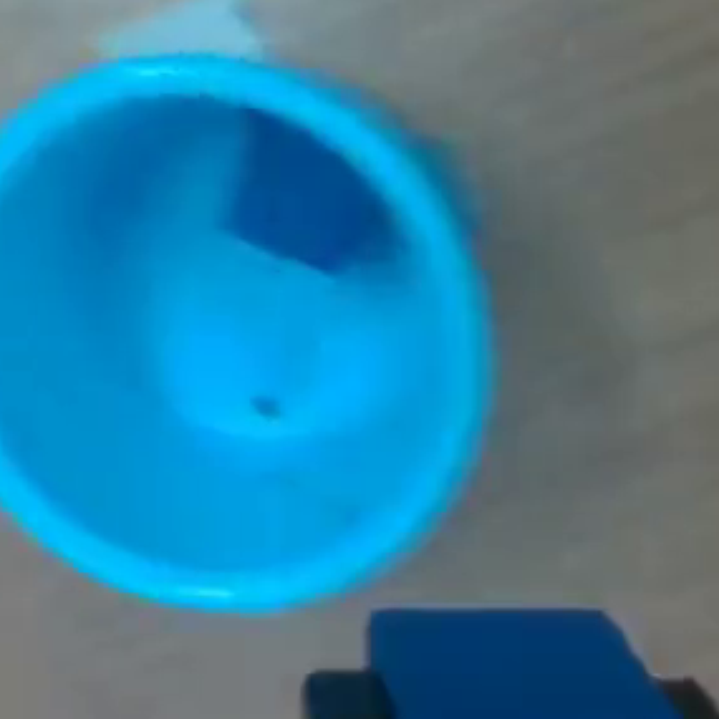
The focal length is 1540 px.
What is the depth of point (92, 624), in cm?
36.5
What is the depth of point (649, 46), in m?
0.310
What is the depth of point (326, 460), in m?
0.318
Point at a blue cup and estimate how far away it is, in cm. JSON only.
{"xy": [205, 344], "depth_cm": 33.7}
